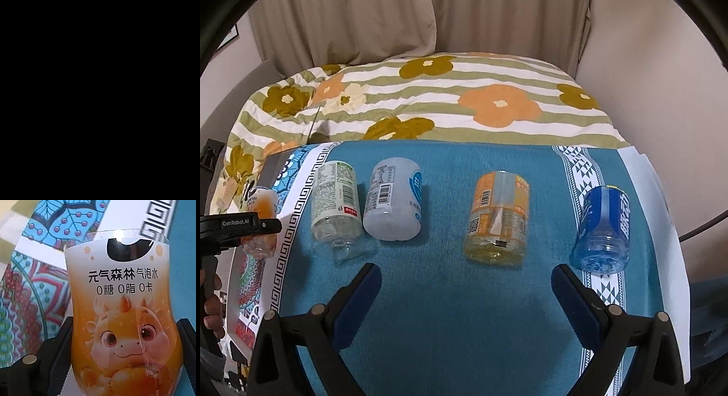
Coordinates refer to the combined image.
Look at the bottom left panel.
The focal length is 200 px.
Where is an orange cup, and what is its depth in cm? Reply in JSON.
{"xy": [125, 328], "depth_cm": 7.8}
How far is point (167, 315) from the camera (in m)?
0.08
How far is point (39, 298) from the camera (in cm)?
15.7
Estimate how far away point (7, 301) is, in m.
0.15
